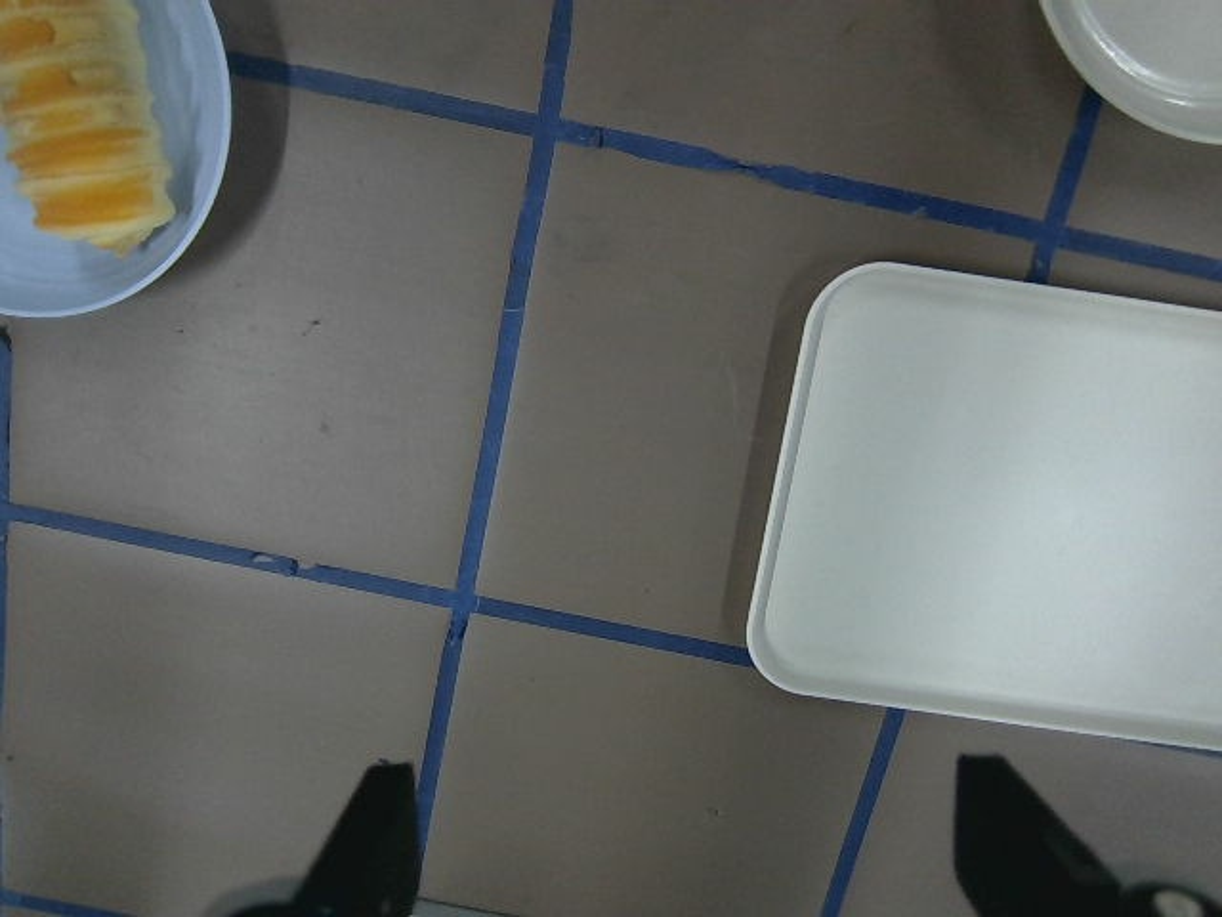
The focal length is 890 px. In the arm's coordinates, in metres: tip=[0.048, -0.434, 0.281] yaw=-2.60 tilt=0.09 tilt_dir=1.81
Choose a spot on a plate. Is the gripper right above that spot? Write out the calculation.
Plate: at (52, 276)
Where the gripper would land: (655, 460)
Offset right in the image ≈ -0.284 m
Offset up in the image ≈ 0.097 m
Image right, in the arm's axes = (cos(yaw), sin(yaw)) = (cos(-2.60), sin(-2.60)) = (-0.857, -0.516)
Image up, in the arm's axes = (-sin(yaw), cos(yaw)) = (0.516, -0.857)
Move = offset right * image right + offset up * image up = -0.284 * (-0.857, -0.516) + 0.097 * (0.516, -0.857) = (0.293, 0.063) m
Goal = tip + move = (0.048, -0.434) + (0.293, 0.063) = (0.341, -0.371) m
Length of the move = sqrt(0.293^2 + 0.063^2) = 0.300 m
Lined up (within 0.02 m)? 0.300 >= 0.02, so no
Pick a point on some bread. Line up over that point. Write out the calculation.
Bread: at (79, 123)
Where the gripper would land: (655, 460)
Offset right in the image ≈ -0.237 m
Offset up in the image ≈ 0.158 m
Image right, in the arm's axes = (cos(yaw), sin(yaw)) = (cos(-2.60), sin(-2.60)) = (-0.857, -0.516)
Image up, in the arm's axes = (-sin(yaw), cos(yaw)) = (0.516, -0.857)
Move = offset right * image right + offset up * image up = -0.237 * (-0.857, -0.516) + 0.158 * (0.516, -0.857) = (0.285, -0.013) m
Goal = tip + move = (0.048, -0.434) + (0.285, -0.013) = (0.333, -0.447) m
Length of the move = sqrt(0.285^2 + (-0.013)^2) = 0.285 m
Already lined up (within 0.02 m)? 0.285 >= 0.02, so no
